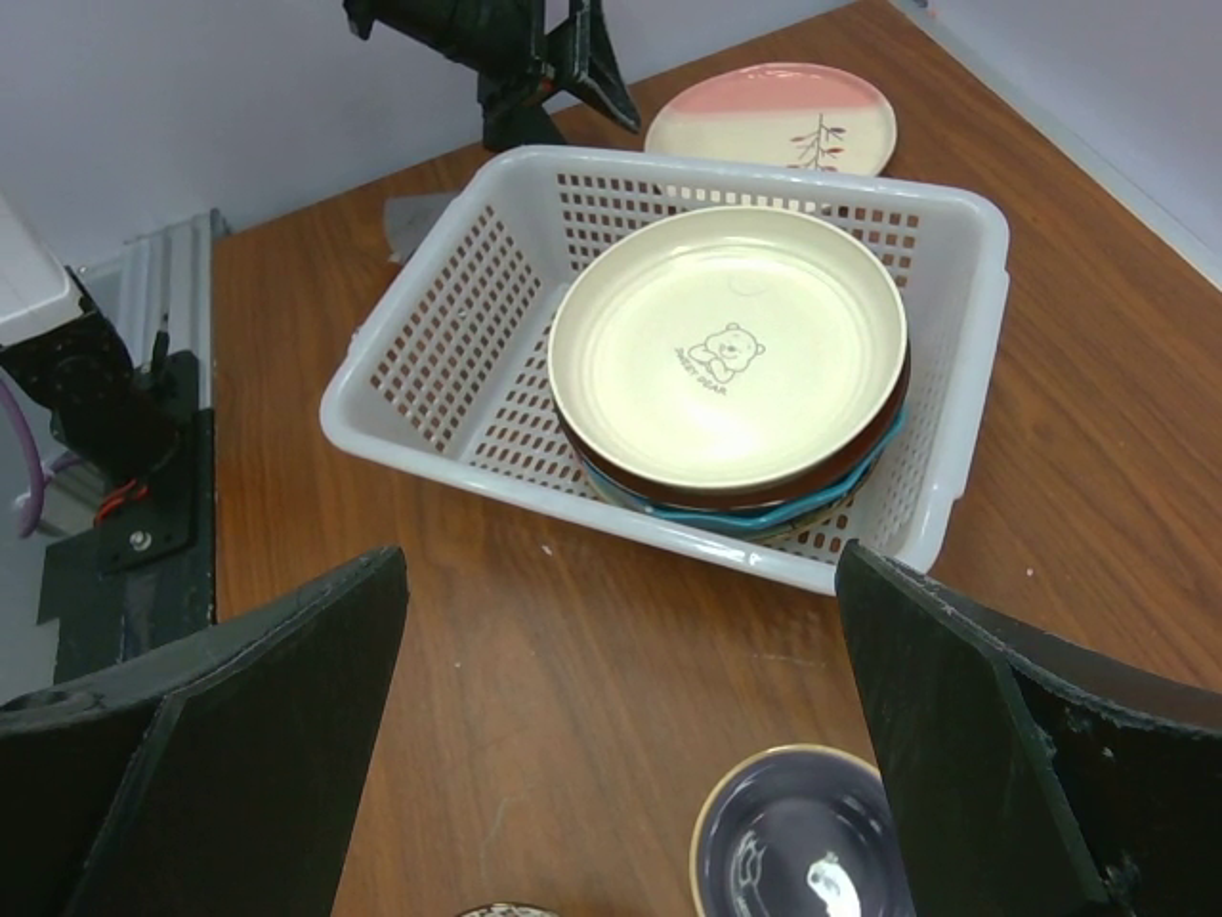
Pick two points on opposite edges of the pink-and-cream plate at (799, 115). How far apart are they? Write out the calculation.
Real size ≈ 19.9 cm
Opposite edges: (671, 102), (897, 125)
Size in pixels = √((897 − 671)² + (125 − 102)²) = 227 px
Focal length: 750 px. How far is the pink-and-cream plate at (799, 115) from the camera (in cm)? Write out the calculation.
Depth = focal length × real size / size in pixels = 750 × 19.9 / 227 = 65.7 cm
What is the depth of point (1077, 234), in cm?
53.4
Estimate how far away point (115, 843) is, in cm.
6.6
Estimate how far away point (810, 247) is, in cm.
44.9
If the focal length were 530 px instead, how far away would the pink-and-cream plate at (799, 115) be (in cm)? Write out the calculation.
Depth = focal length × real size / size in pixels = 530 × 19.9 / 227 = 46.5 cm
